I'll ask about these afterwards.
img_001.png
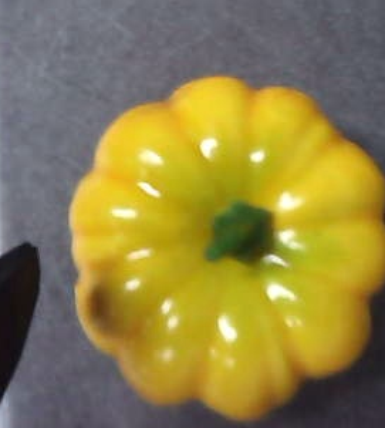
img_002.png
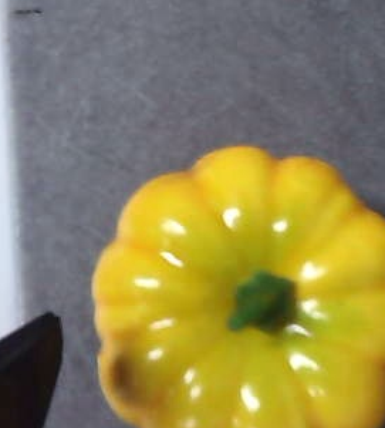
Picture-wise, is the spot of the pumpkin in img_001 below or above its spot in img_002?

above

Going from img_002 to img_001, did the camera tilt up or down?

down

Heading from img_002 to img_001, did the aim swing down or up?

down

